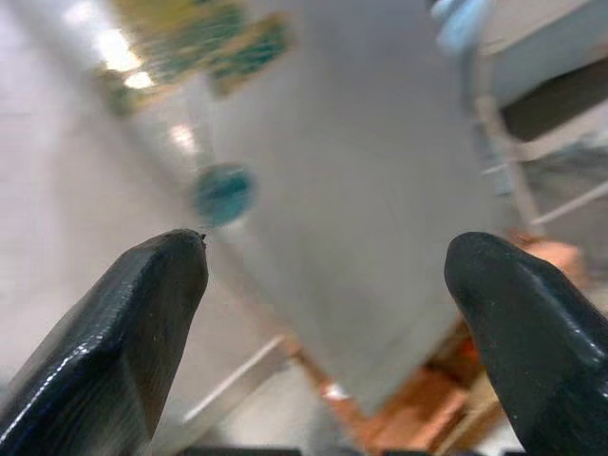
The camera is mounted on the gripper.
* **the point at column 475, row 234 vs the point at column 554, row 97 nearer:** the point at column 475, row 234
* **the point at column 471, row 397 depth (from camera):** 802 millimetres
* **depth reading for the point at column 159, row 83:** 389 millimetres
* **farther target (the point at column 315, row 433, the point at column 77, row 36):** the point at column 315, row 433
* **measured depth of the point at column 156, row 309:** 71 millimetres
